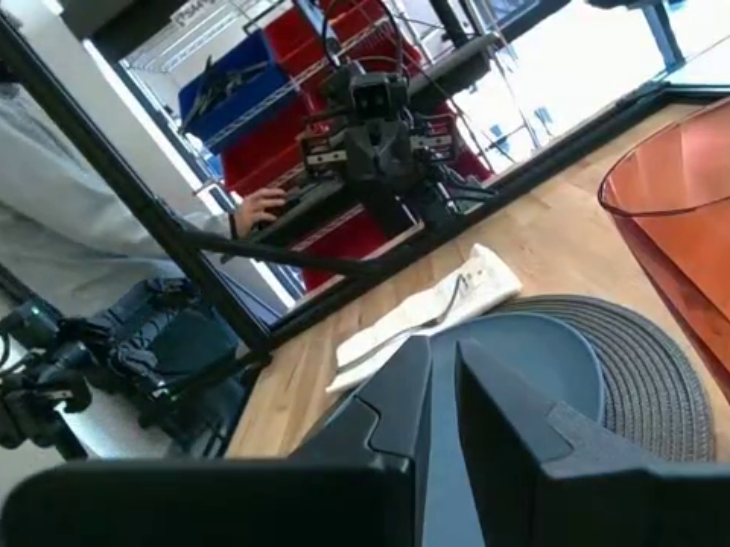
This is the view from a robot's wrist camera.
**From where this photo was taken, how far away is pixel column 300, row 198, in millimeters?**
About 944 millimeters from the camera.

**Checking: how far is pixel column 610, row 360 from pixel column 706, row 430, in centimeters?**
Straight line: 8.8 centimeters.

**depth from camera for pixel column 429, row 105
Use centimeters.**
The depth is 99.5 centimeters.

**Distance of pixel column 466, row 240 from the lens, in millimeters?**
699 millimeters from the camera.

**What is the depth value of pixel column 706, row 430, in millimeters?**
About 249 millimeters from the camera.

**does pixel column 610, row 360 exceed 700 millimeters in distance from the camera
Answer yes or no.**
no

